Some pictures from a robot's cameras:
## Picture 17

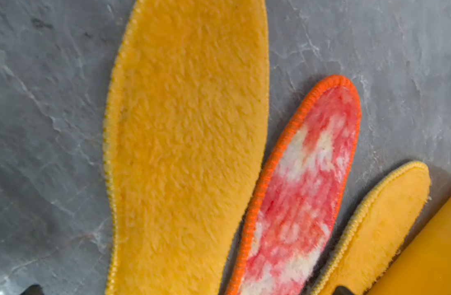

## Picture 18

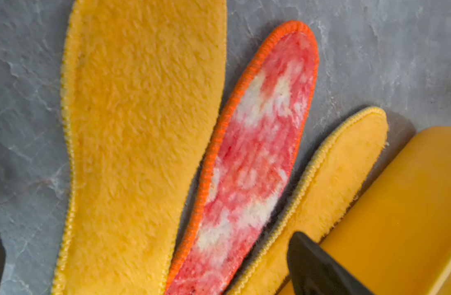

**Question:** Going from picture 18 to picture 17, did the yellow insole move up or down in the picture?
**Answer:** down

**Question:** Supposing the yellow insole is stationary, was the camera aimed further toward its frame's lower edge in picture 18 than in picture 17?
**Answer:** yes

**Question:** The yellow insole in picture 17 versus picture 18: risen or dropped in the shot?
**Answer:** dropped

